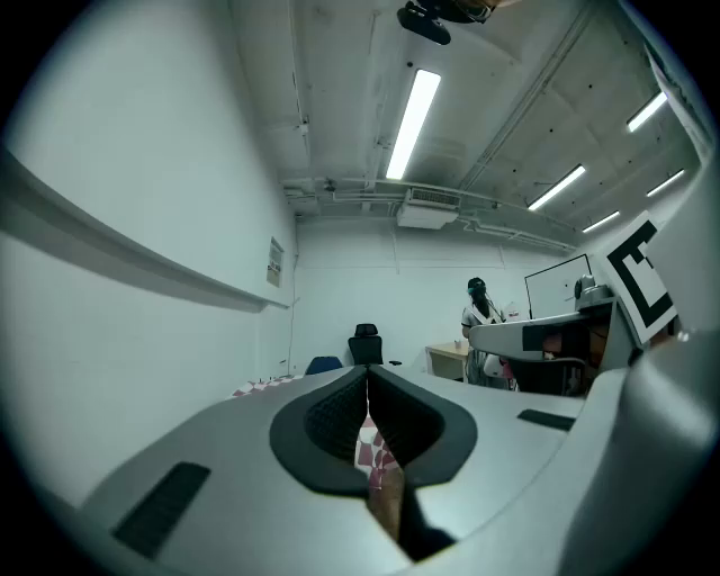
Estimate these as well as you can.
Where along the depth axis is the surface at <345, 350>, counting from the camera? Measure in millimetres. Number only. 2279
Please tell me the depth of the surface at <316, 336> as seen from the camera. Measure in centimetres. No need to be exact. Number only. 222
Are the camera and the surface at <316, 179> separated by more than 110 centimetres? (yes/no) Yes.
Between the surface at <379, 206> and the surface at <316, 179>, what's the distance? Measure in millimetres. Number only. 1123
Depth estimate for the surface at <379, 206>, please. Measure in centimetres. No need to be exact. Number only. 254
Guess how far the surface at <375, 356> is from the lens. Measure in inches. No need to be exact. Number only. 87
